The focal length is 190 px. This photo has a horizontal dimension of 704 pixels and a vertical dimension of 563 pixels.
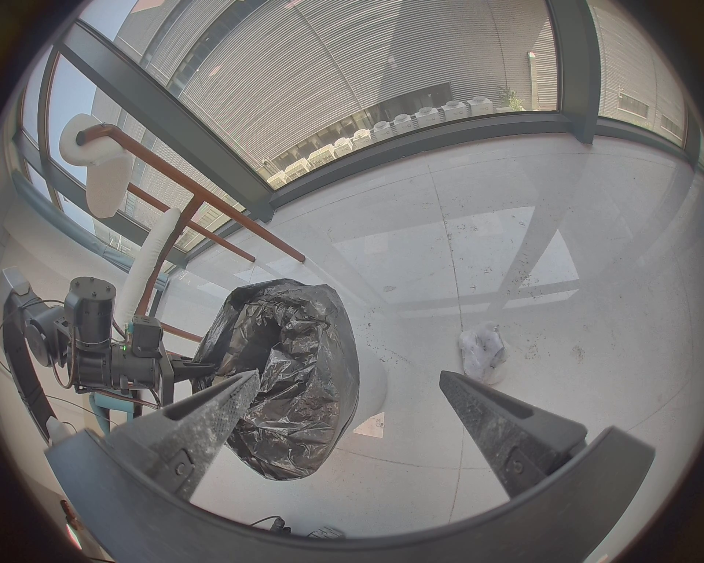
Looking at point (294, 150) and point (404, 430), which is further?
point (294, 150)

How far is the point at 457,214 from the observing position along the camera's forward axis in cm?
45.7

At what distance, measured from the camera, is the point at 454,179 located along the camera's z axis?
504mm

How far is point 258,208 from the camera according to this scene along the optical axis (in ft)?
2.843

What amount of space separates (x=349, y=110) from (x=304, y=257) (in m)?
0.589

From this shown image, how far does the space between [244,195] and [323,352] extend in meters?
0.905

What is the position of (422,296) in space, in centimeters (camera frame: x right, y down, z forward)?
(16.5, 3.3, 42.3)

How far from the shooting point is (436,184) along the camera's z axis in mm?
528

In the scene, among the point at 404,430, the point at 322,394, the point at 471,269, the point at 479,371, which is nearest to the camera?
the point at 322,394

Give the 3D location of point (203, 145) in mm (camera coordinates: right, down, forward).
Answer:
(-635, -589, 579)

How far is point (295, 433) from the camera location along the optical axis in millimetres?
165

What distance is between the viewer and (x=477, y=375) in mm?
278

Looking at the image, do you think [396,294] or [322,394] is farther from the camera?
[396,294]

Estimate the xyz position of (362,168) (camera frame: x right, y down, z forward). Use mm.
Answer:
(49, -468, 710)

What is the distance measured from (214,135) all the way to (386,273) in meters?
0.973

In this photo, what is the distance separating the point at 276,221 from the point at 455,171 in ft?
2.661

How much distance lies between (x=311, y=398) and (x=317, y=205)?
755 mm

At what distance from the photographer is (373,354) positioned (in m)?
0.420

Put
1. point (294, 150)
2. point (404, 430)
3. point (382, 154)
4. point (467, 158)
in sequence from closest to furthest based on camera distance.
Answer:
point (404, 430), point (467, 158), point (382, 154), point (294, 150)

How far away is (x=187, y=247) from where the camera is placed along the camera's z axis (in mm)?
1501

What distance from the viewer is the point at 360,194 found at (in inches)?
26.54

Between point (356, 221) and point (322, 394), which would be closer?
point (322, 394)

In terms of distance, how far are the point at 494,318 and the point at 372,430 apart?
350 millimetres
